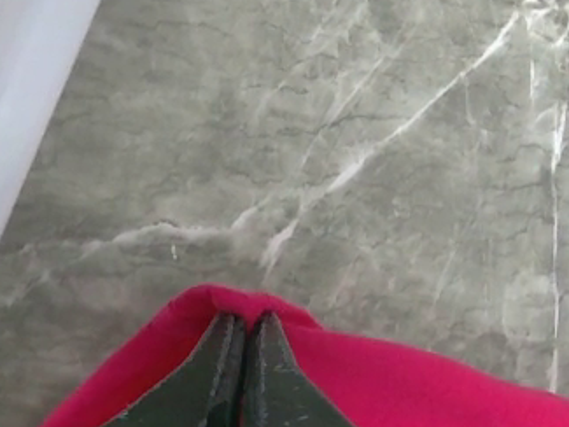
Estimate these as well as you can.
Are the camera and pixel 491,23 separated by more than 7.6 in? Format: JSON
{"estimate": true}

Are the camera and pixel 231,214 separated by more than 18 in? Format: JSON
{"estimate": false}

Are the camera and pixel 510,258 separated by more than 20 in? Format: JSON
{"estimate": false}

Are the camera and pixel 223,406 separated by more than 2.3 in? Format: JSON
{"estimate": true}

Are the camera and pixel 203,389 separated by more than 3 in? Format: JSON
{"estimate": true}

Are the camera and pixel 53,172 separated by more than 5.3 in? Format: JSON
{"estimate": true}

